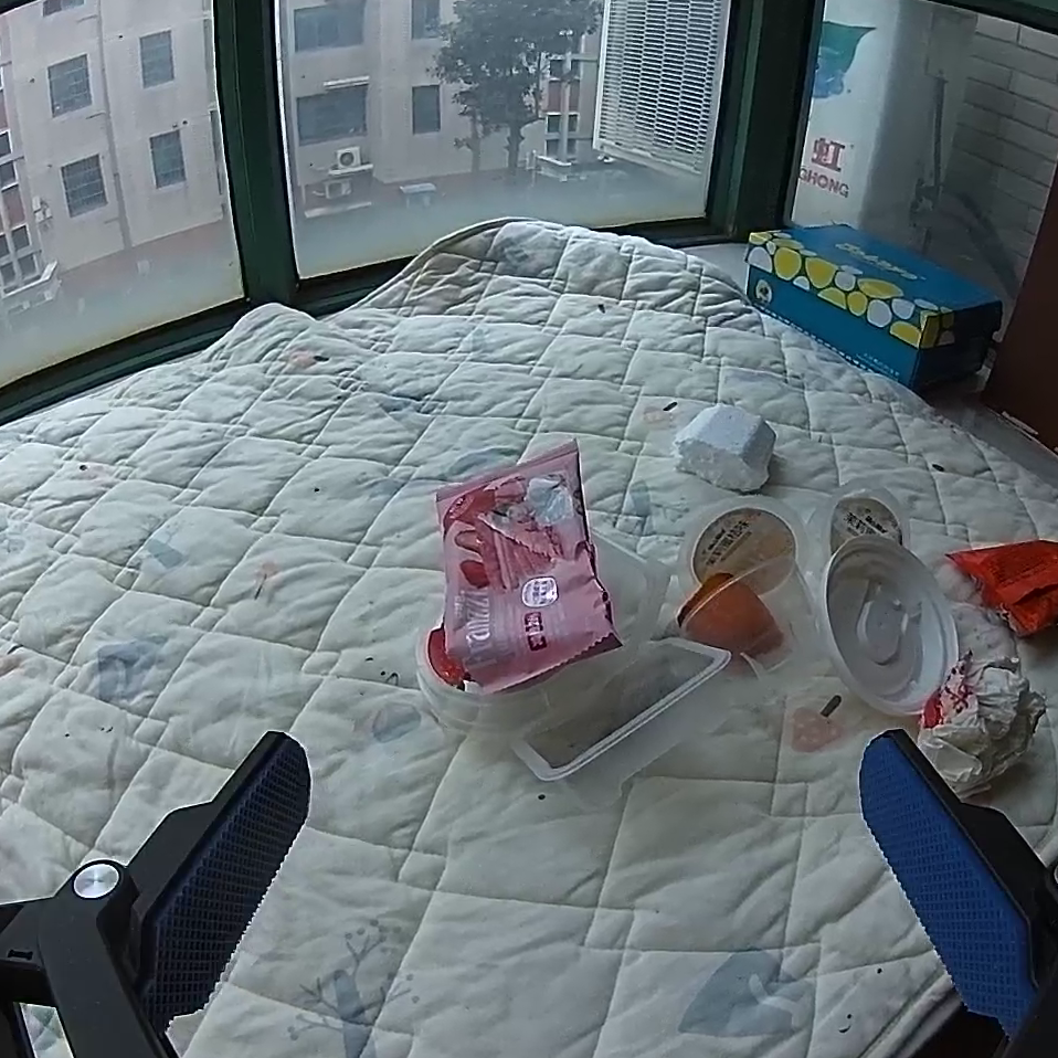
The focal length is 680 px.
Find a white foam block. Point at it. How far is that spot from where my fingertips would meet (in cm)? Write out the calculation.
Where the fingertips would meet: at (576, 724), depth ~ 13.1 cm
White foam block: at (723, 446), depth ~ 41.4 cm
Forward = object depth - fingertip depth = 41.4 - 13.1 = 28.3 cm
Right of the fingertips ~ 9.1 cm
Down from the fingertips ~ -9.7 cm
Distance = sqrt(forward**2 + right**2 + down**2) = sqrt(28.3**2 + 9.1**2 + (-9.7)**2) = 31.3 cm
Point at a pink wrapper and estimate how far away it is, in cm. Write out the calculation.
Pixel: (527, 605)
Opposite edges: (445, 584), (593, 553)
Apparent size = sqrt((593 - 445)**2 + (584 - 553)**2) = 151 px
Actual size ~ 6.6 cm
Depth = focal length * actual size / apparent size = 680 * 6.6 / 151 = 29.7 cm
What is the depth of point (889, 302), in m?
0.514
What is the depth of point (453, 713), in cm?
30.0
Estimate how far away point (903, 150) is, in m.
0.878
